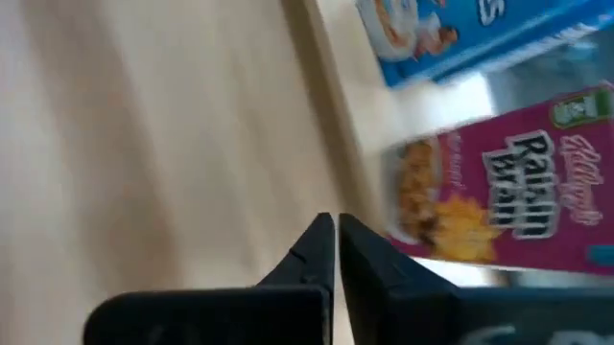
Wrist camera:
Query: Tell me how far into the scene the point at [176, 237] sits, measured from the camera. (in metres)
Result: 0.175m.
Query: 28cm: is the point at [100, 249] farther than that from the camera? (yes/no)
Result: No.
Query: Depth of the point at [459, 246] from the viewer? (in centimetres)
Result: 18.8cm.
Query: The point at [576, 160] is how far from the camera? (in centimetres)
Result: 14.5cm.
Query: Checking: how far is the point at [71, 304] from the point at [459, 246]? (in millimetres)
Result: 208mm.
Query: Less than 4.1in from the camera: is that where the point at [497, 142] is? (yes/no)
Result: No.
